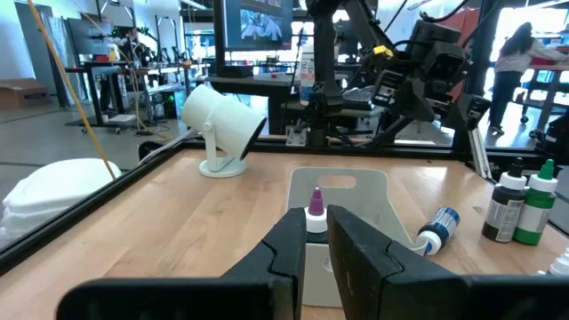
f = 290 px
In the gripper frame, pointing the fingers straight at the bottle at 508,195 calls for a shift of 28.9 centimeters to the right and 11.6 centimeters down.
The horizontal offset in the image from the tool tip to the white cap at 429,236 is 17.2 centimeters to the right.
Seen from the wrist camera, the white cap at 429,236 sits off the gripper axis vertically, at 15.7 centimeters down.
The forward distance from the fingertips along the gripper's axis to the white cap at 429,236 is 21.7 centimeters.
